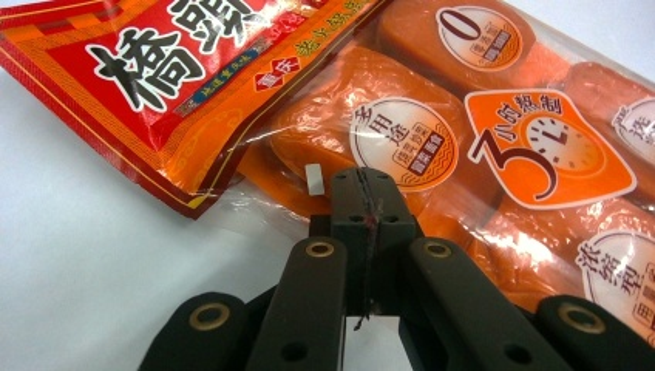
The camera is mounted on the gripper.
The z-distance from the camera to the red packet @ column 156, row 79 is 12.1 centimeters.
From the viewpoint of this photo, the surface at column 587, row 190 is 10.8 centimeters away.
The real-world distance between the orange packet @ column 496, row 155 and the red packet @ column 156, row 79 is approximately 12.2 centimeters.
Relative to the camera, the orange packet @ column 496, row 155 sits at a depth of 11.2 centimeters.
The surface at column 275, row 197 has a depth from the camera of 10.8 centimeters.
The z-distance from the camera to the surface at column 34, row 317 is 9.3 centimeters.
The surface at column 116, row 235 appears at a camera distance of 10.4 centimeters.
